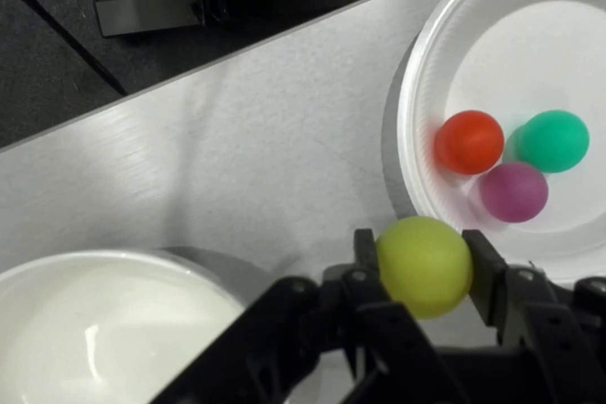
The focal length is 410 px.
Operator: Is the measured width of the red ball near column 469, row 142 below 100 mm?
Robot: yes
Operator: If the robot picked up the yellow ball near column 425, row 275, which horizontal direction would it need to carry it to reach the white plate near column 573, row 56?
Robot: right
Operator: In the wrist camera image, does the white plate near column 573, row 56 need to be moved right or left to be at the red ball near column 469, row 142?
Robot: left
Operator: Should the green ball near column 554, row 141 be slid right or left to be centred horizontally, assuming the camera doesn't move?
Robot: left
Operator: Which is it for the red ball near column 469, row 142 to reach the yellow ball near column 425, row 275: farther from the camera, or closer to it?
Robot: closer
